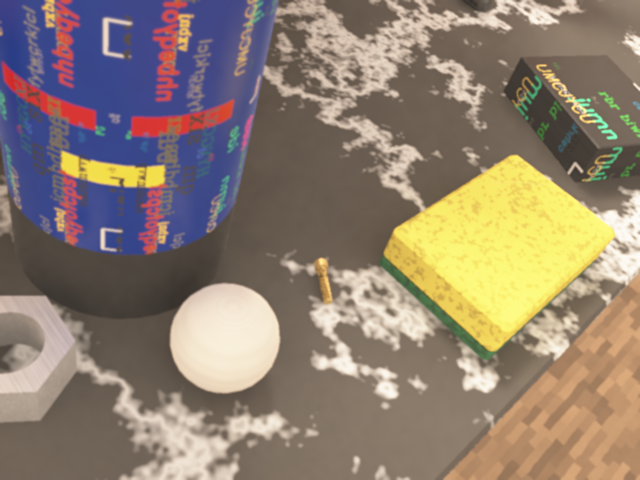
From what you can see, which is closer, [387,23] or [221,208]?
[221,208]

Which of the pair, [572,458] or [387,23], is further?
[572,458]

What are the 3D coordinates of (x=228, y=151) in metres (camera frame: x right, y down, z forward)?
(-0.031, -0.030, 0.237)

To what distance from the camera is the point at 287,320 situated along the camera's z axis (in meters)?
0.296

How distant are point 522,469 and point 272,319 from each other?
94.4cm

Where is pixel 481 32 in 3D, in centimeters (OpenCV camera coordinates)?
(11.5, -14.8, 50.1)

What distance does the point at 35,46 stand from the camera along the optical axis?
0.191 metres

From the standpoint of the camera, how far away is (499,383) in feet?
0.984

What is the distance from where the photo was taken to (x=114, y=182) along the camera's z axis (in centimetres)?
22.2

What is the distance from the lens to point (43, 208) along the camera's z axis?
0.238 metres

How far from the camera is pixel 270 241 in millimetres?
322

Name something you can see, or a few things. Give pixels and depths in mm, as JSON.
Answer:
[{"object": "bolt", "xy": [323, 280], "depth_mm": 308}, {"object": "box", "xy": [581, 113], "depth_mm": 407}]

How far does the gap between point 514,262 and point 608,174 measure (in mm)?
137

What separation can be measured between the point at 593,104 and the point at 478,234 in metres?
0.152

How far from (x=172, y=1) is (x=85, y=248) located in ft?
0.337

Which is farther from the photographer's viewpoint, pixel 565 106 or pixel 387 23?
pixel 387 23

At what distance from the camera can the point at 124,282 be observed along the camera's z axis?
0.853 ft

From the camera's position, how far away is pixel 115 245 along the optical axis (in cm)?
24.4
